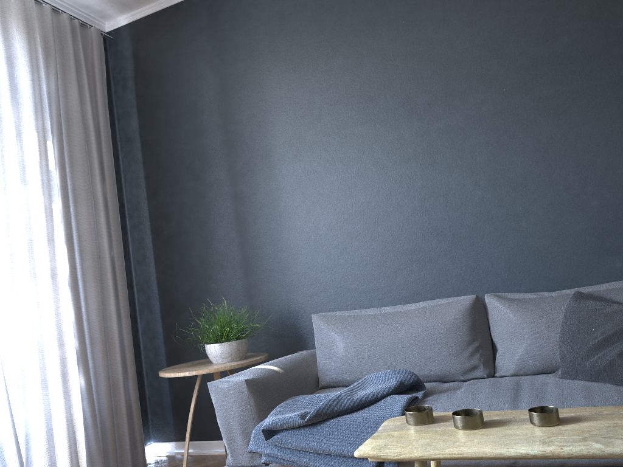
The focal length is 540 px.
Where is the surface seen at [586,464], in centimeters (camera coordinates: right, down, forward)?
(88, 71, 172)

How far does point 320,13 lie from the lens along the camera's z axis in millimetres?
3186

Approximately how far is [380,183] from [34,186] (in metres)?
1.84

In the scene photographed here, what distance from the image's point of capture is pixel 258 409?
230 centimetres

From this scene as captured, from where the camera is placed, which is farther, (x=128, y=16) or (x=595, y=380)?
(x=128, y=16)

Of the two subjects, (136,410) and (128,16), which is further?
(128,16)

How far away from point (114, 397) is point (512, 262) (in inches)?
91.7

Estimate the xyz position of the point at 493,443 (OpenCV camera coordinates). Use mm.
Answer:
(380, 421, 1126)

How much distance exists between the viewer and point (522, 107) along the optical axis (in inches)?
108

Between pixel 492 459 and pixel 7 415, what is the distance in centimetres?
223

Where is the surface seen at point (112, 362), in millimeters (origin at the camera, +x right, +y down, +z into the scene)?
(-1157, 697, 3133)

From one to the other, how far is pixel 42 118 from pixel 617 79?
295 centimetres

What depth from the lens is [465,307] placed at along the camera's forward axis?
2.49 meters

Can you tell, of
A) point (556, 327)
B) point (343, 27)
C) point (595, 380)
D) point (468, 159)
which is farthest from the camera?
point (343, 27)

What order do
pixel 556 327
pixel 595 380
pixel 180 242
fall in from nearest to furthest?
pixel 595 380 → pixel 556 327 → pixel 180 242

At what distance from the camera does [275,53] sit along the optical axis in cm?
330

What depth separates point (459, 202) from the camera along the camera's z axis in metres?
2.84

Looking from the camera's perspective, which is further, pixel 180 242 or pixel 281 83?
pixel 180 242

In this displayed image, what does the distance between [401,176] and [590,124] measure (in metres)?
0.95

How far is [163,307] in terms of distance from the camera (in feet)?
11.7

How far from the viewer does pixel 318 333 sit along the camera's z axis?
9.11ft

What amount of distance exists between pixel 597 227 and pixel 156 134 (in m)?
2.72

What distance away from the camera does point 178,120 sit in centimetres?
357
